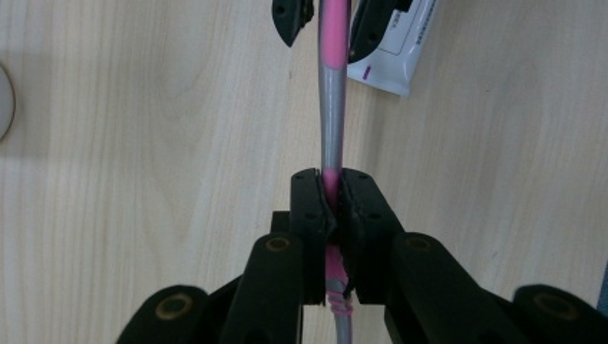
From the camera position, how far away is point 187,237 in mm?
193

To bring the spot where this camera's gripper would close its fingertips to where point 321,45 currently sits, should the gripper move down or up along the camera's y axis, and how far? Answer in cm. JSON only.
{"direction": "up", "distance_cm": 4.0}

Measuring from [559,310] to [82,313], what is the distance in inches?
9.89

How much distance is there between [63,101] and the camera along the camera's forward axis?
0.20m

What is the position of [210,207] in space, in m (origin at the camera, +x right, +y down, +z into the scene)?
(-0.057, 0.021, 0.190)

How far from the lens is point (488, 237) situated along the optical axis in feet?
0.57

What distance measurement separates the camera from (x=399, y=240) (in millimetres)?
70

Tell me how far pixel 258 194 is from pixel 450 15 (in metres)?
0.15

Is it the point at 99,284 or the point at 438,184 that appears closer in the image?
the point at 438,184

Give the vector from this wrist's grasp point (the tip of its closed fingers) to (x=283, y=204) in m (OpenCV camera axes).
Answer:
(-0.022, 0.012, 0.072)

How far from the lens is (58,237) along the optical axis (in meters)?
0.20

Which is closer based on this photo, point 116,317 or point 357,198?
point 357,198

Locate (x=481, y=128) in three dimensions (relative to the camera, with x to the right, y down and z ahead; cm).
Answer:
(9.9, -2.4, 17.2)

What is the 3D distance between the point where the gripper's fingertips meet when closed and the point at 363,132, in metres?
0.08

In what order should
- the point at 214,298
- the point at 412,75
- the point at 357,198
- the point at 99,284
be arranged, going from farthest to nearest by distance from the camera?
1. the point at 99,284
2. the point at 412,75
3. the point at 357,198
4. the point at 214,298

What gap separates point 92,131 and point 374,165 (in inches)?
6.91

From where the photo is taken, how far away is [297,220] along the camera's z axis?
75 millimetres

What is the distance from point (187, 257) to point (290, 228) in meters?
0.14

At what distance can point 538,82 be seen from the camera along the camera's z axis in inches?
6.59

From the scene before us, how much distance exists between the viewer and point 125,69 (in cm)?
18.9

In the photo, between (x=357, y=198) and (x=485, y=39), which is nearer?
(x=357, y=198)

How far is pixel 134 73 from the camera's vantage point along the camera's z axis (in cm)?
18.9

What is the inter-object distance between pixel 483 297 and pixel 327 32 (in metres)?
0.07

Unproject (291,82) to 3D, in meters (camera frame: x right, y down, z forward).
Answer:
(-0.007, -0.052, 0.180)

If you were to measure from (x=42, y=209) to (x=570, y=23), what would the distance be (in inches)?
13.02

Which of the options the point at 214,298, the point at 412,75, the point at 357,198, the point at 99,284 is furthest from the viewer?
the point at 99,284

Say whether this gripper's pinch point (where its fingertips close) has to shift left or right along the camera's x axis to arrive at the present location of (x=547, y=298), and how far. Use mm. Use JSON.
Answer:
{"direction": "right", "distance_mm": 34}
